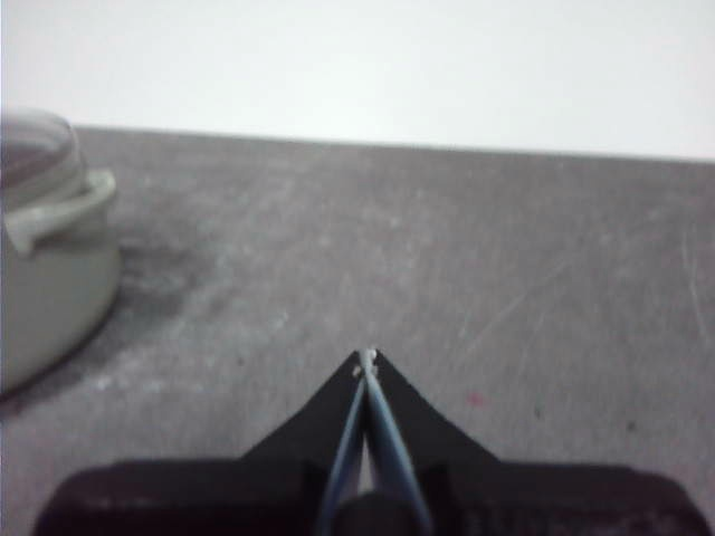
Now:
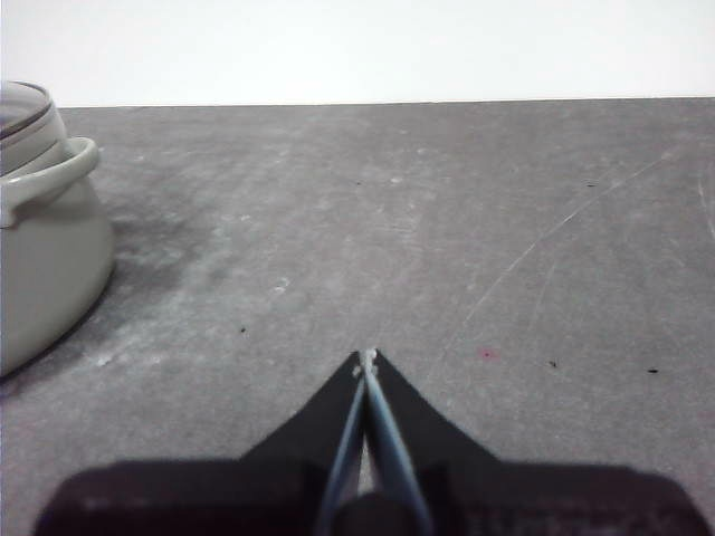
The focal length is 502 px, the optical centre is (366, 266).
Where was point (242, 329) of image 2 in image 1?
[240, 361]
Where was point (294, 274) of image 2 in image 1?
[293, 309]
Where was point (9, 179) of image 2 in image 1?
[30, 209]
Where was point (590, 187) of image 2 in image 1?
[580, 241]
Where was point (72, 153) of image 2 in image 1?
[90, 185]
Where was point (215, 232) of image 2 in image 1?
[217, 262]
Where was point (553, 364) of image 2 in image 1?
[537, 413]
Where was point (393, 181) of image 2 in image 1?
[393, 222]
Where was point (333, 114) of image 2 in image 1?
[337, 151]
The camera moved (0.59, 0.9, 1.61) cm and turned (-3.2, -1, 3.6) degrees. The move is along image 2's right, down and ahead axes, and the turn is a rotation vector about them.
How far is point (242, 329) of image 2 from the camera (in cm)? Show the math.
In image 1: (240, 361)
Lens distortion: small
Without the rotation = (240, 361) rotated by (3.2, 1, -3.6) degrees = (256, 339)
Shift in x = 256 - 242 = 14 px
Pixels from centre = 256 - 366 = -110 px
Depth = (focal length · move right - pixels from centre · move ahead) / shift = (502 · 0.59 - (-110) · 1.61) / 14 = (296.18 - (-177.1)) / 14 = 473.28 / 14 = 33.8 cm
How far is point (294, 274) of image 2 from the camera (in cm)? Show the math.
In image 1: (293, 309)
Lens distortion: small
Without the rotation = (293, 309) rotated by (3.2, 1, -3.6) degrees = (304, 285)
Shift in y = 285 - 274 = 11 px
Pixels from centre = 285 - 266 = 19 px
Depth = (focal length · move down - pixels from centre · move ahead) / shift = (502 · 0.9 - 19 · 1.61) / 11 = (451.8 - 30.59) / 11 = 421.21 / 11 = 38.3 cm
